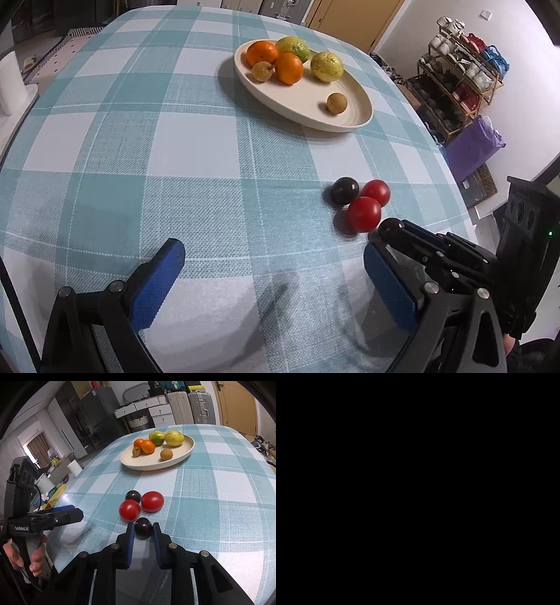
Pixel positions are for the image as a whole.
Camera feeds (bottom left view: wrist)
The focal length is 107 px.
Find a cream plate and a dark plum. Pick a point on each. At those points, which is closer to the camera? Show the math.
Cream plate: pixel (179, 459), depth ≈ 18.6 cm
Dark plum: pixel (143, 528), depth ≈ 11.5 cm
Depths: 11.5 < 18.6
Closer to the camera: dark plum
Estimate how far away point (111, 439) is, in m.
1.78
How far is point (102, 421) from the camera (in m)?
1.46
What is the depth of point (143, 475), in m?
0.22
